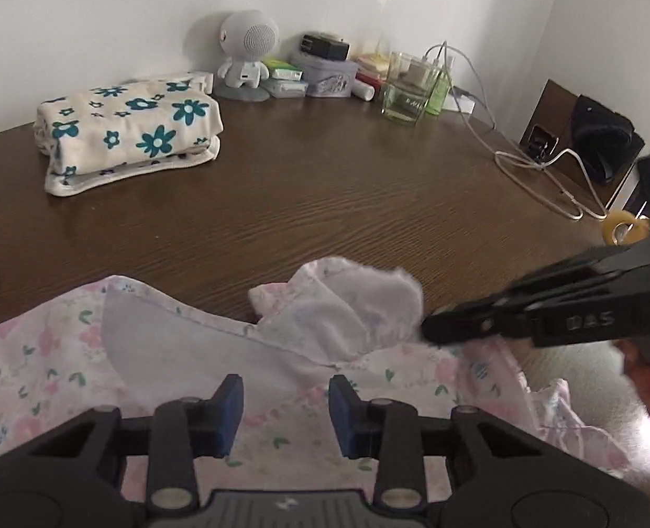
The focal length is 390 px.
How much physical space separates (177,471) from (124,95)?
1.177ft

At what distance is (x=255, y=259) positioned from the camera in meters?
0.27

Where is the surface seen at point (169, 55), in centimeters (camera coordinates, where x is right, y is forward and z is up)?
(-20.9, 46.1, 30.0)

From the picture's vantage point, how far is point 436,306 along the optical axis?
0.906 ft

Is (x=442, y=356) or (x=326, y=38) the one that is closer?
(x=442, y=356)

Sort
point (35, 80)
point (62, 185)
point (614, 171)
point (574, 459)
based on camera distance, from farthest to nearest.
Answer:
point (614, 171) → point (35, 80) → point (62, 185) → point (574, 459)

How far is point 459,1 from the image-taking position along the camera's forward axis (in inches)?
30.28

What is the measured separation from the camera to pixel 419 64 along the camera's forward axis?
1.943ft

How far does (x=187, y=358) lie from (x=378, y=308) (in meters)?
0.10

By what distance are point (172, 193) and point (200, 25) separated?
331 mm

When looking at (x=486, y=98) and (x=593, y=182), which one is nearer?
(x=593, y=182)

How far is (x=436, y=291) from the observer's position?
0.29m

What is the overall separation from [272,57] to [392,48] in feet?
1.01

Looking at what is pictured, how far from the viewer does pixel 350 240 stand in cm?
31.0

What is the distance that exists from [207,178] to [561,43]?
4.928 feet

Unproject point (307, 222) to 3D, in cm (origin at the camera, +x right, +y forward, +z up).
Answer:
(-1.4, 31.5, 3.3)

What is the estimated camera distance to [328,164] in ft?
1.33

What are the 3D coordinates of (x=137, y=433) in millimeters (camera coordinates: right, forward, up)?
(-47, 83, -43)

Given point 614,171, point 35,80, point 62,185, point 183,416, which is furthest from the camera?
point 614,171

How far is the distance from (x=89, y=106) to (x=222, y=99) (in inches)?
9.83

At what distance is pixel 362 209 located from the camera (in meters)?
0.35

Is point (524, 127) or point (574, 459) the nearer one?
point (574, 459)

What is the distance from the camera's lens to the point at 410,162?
47.3 cm
